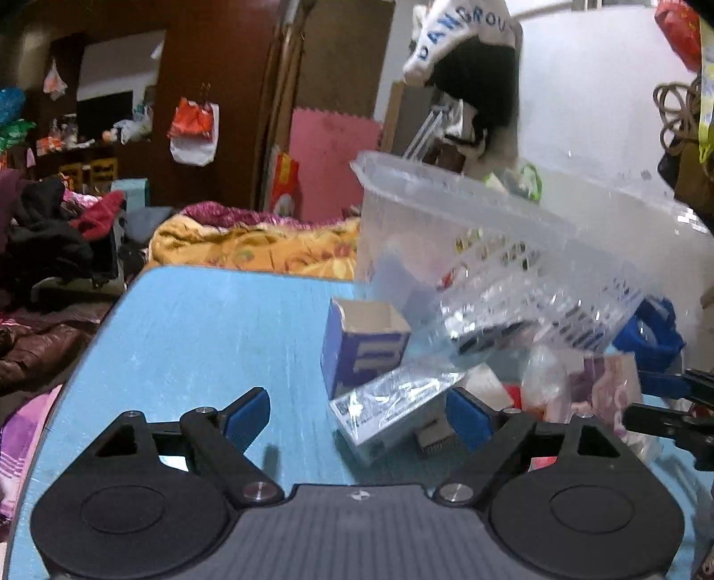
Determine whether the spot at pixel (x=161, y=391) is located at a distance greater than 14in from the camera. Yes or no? no
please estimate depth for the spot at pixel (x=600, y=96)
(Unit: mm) I'd estimate 632mm.
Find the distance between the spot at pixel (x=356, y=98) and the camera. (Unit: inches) Roughly 90.8in.
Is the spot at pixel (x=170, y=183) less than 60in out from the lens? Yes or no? no
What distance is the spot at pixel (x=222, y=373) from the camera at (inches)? 7.5in from the camera.
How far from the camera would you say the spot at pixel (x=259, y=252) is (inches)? Roughly 34.4in from the viewpoint.
